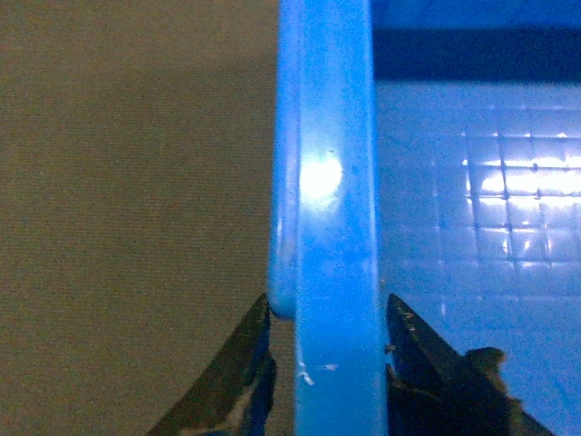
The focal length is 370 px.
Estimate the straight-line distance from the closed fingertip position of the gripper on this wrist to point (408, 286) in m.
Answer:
0.12

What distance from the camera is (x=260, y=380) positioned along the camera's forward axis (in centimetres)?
7.7

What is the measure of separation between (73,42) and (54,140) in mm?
85

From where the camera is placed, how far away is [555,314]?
21.2cm

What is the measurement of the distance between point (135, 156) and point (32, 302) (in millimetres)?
111

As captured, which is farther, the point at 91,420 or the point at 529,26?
the point at 529,26

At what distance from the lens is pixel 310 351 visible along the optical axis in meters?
0.07

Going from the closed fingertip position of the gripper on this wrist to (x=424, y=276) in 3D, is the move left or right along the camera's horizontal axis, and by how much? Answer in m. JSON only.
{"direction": "right", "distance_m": 0.066}

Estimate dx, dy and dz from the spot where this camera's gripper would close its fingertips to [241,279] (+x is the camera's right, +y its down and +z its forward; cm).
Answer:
(-4.4, 1.0, 12.6)

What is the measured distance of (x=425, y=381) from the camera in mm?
75

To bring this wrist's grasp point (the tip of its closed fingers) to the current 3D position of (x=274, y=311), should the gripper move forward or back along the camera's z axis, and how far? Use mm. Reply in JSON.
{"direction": "back", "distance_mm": 21}

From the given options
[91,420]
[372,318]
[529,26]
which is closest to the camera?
[372,318]

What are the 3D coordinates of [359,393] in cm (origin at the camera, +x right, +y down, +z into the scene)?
(1.0, 2.9, 6.3)

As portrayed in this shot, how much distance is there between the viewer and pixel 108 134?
25.5 centimetres

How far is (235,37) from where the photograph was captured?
276 mm

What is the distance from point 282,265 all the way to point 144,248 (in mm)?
184

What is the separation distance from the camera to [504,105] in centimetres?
24.5

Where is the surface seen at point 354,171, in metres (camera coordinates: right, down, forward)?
(0.011, -0.011, 0.071)

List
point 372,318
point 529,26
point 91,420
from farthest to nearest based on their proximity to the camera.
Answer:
point 529,26 > point 91,420 > point 372,318

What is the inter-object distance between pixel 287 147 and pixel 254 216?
0.16 m

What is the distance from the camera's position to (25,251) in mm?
235

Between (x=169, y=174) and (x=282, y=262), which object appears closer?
(x=282, y=262)

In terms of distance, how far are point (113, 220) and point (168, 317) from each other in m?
0.07

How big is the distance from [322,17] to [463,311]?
0.19 m

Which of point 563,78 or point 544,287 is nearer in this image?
point 544,287

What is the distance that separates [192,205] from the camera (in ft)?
0.78

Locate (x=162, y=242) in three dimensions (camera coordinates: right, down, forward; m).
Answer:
(-0.086, 0.010, 0.233)
